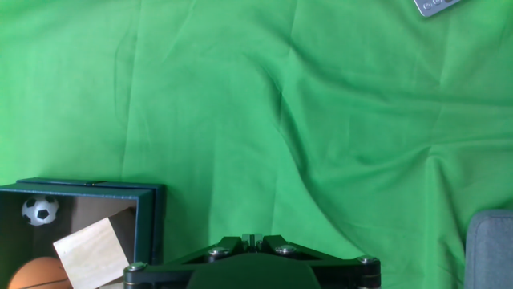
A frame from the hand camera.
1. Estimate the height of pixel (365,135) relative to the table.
0.0 in
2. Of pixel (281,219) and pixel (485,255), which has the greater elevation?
pixel (485,255)
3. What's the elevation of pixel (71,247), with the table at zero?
2.5 in
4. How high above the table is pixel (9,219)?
2.0 in
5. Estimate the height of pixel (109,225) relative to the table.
2.6 in
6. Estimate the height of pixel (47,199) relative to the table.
1.2 in
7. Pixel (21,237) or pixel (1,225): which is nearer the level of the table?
pixel (21,237)
